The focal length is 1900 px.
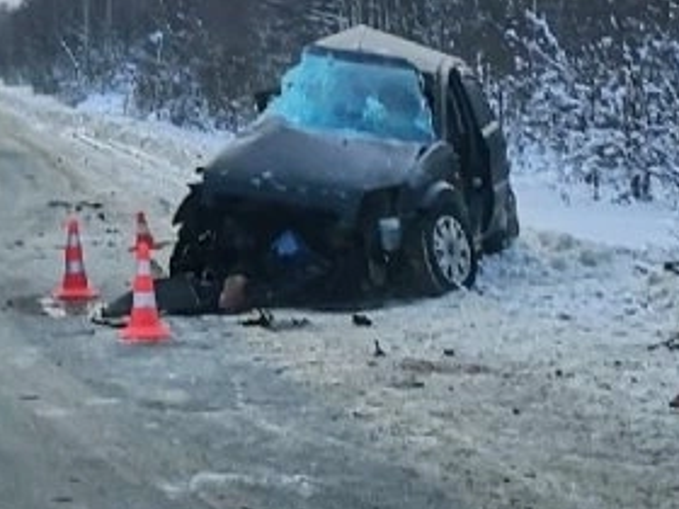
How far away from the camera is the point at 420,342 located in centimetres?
1180

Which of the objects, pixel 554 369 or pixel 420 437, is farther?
pixel 554 369

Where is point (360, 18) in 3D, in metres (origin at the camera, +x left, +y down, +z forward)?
(-0.48, -5.47, 43.83)

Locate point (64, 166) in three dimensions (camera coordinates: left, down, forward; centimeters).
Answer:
(498, -160, 3406)

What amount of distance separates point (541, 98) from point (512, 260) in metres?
13.4

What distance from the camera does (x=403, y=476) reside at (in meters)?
7.89

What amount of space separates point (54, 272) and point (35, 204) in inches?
327

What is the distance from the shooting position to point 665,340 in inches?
461

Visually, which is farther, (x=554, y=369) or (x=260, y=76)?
(x=260, y=76)

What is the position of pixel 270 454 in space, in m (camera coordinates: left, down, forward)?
(0.30, 0.87, 8.32)

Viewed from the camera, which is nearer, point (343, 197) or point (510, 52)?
point (343, 197)

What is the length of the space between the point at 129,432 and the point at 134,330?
3119 millimetres

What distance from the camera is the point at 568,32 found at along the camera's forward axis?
2983cm

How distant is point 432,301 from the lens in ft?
44.2

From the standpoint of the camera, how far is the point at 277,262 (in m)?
13.5

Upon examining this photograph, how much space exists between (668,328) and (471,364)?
1.82m

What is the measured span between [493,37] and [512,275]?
19.2 m

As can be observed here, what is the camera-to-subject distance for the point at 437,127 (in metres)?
14.8

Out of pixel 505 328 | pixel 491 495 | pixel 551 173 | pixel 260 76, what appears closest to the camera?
pixel 491 495

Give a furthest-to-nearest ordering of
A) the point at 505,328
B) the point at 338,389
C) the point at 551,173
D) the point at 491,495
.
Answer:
the point at 551,173 → the point at 505,328 → the point at 338,389 → the point at 491,495

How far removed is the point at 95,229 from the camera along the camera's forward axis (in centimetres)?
2049

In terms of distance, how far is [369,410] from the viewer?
9.46 m

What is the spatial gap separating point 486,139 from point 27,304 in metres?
4.11
